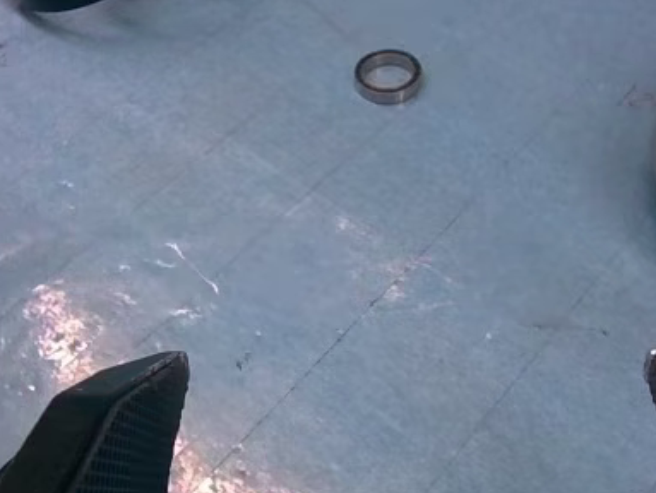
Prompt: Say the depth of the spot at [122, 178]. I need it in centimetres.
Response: 20.2 cm

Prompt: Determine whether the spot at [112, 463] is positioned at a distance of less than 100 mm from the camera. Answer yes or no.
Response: yes

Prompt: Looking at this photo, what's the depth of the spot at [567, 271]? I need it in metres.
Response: 0.173 m

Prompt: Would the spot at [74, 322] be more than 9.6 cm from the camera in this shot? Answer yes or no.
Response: yes

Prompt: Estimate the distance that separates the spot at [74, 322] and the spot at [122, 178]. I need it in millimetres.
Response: 48 mm

